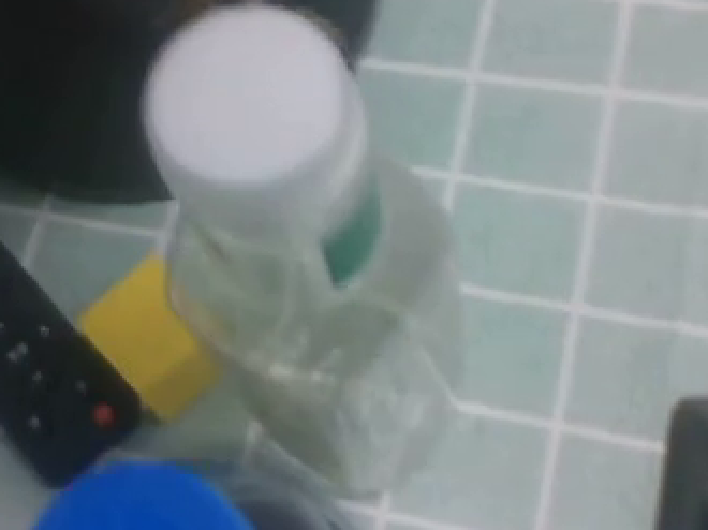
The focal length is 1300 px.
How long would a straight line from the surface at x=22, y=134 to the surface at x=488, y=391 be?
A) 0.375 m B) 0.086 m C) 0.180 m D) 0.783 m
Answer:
C) 0.180 m
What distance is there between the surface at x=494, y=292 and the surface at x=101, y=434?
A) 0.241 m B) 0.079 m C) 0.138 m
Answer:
C) 0.138 m
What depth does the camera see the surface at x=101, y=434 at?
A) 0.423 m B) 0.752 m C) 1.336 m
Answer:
A) 0.423 m
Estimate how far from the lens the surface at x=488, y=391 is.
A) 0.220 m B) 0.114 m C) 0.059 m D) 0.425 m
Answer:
D) 0.425 m
